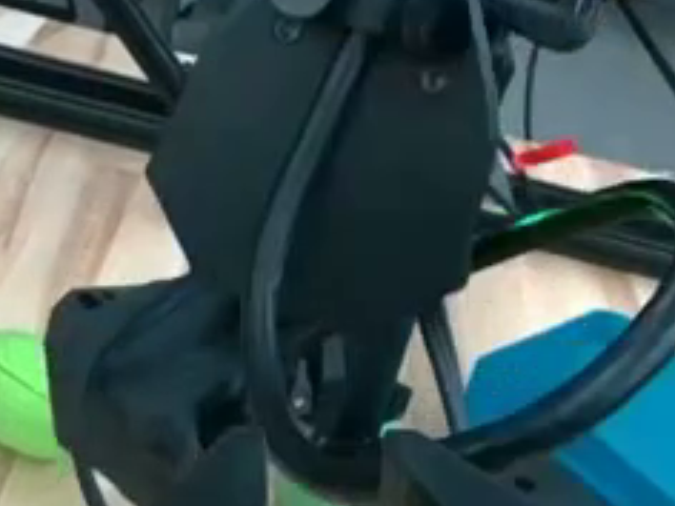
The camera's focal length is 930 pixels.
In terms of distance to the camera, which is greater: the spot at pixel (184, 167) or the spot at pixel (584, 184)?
The spot at pixel (584, 184).
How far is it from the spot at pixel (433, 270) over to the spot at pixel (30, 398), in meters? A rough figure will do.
About 0.26 m.
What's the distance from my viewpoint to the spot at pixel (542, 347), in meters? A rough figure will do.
About 0.47 m.
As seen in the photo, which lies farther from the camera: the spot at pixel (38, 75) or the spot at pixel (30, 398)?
The spot at pixel (38, 75).
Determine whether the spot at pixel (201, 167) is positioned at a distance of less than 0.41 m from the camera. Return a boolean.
True
